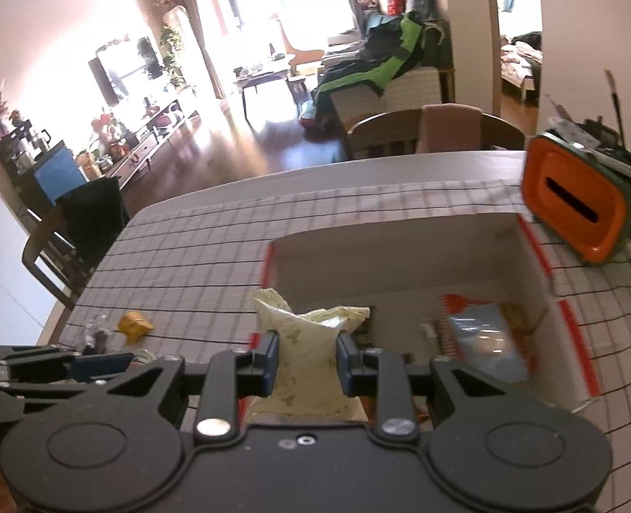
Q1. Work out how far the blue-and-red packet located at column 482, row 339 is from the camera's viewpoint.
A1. 9.6 inches

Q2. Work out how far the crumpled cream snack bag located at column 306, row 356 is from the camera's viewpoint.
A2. 5.2 inches

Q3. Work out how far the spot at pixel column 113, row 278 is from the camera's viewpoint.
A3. 21.5 inches

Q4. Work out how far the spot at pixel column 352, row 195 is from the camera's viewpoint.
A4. 21.4 inches

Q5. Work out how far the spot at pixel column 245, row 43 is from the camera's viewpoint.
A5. 148.9 inches

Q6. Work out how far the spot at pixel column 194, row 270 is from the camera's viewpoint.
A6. 19.7 inches

